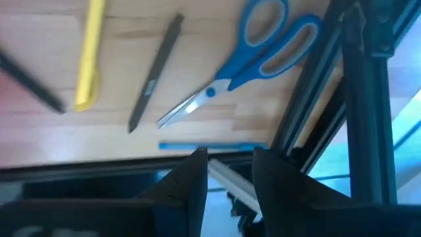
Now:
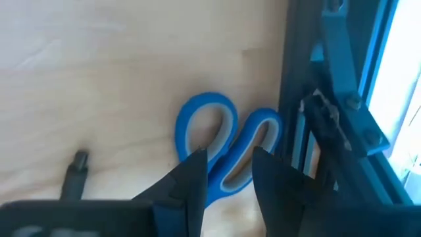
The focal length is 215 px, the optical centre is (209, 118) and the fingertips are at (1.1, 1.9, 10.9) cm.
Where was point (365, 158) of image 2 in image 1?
[369, 58]
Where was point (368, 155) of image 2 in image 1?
[372, 56]
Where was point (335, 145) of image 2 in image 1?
[354, 46]
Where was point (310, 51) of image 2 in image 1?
out of view
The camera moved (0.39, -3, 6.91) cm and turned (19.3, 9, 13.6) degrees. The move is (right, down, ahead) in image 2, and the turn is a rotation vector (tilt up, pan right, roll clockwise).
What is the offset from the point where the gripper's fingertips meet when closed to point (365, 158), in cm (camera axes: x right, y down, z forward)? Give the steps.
In image 1: (369, 58)
Lens distortion: small
Without the rotation = (369, 58) rotated by (-19.3, -9, -13.6) degrees = (307, 106)
Shift in x = 307 - 365 = -58 px
Pixels from centre = 307 - 209 = 98 px
Depth = (focal length × move right - pixels from centre × move ahead) / shift = (215 × 0.39 - 98 × 6.91) / (-58) = (83.85 - 677.18) / (-58) = -593.33 / (-58) = 10.2 cm
Right of the camera = (x - centre x) × depth / focal length = (365 - 209) × 10.2 / 215 = 7.4 cm
Down from the camera = (y - centre y) × depth / focal length = (158 - 118) × 10.2 / 215 = 1.9 cm
Offset = (right, down, depth) - fingertips = (7.4, 1.9, 10.2) - (1.1, 1.9, 10.9) = (6.3, 0.0, -0.7) cm
Would closing now pinch that exact spot? no
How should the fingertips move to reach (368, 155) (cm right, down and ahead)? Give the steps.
In image 1: (372, 56)
Lens distortion: small
Without the rotation = (372, 56) rotated by (-19.3, -9, -13.6) degrees = (309, 104)
Shift in x = 309 - 368 = -59 px
Pixels from centre = 309 - 209 = 100 px
Depth = (focal length × move right - pixels from centre × move ahead) / shift = (215 × 0.39 - 100 × 6.91) / (-59) = (83.85 - 691) / (-59) = -607.15 / (-59) = 10.3 cm
Right of the camera = (x - centre x) × depth / focal length = (368 - 209) × 10.3 / 215 = 7.6 cm
Down from the camera = (y - centre y) × depth / focal length = (155 - 118) × 10.3 / 215 = 1.8 cm
Offset = (right, down, depth) - fingertips = (7.6, 1.8, 10.3) - (1.1, 1.9, 10.9) = (6.5, -0.1, -0.6) cm
Would closing now pinch that exact spot? no
